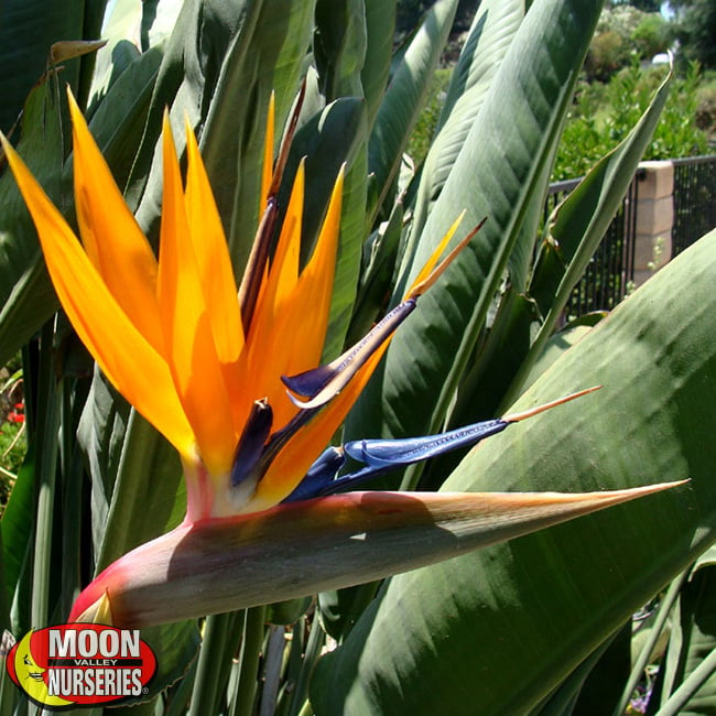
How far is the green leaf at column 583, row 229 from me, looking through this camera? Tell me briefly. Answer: The depth is 97.9 centimetres.
